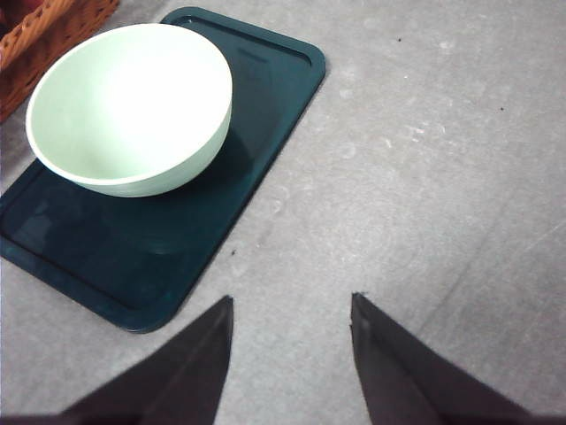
Which of the surface at [439, 40] and the surface at [452, 264] is at the front, depth-wise? Answer in JSON.
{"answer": "surface at [452, 264]"}

Tell me the distance from the camera to the surface at [393, 393]. (in inches) Answer in JSON.
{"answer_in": 3.4}

Estimate the camera's range to the surface at [272, 220]. (in inches) Answer in JSON.
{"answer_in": 11.3}

